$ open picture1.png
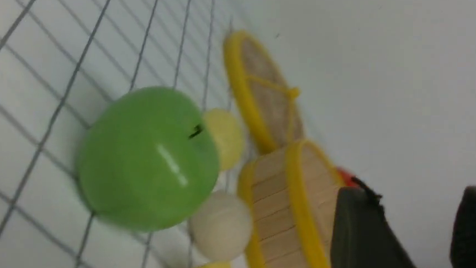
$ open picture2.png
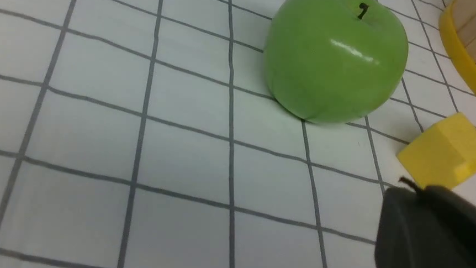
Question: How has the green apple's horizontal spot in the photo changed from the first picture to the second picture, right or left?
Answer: right

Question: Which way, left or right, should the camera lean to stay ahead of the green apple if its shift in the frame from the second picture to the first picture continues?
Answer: left

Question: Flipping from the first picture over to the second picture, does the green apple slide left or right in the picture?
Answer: right

